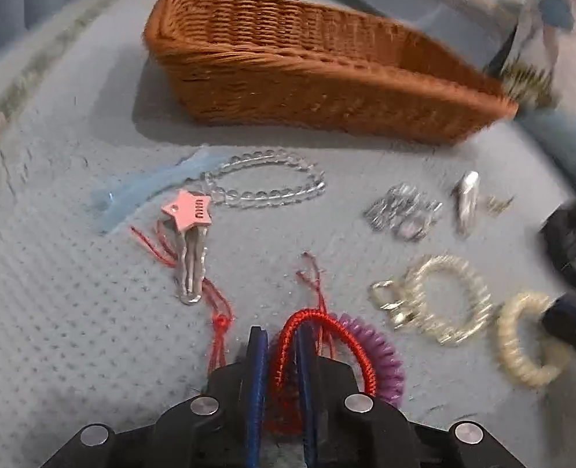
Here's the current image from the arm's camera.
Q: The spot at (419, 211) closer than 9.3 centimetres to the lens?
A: no
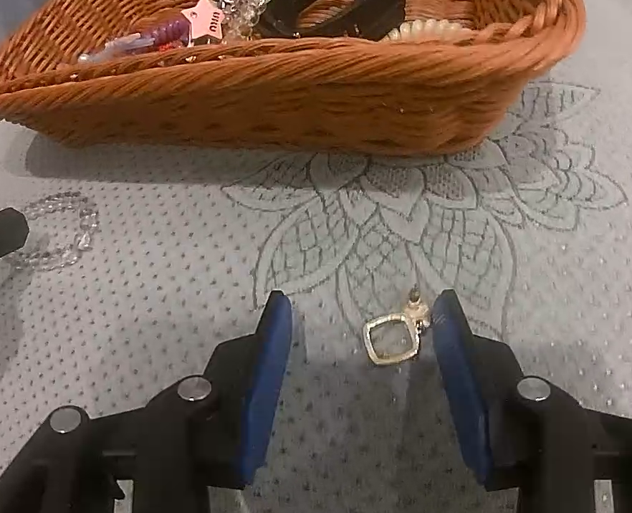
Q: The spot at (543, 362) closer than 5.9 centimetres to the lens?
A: no
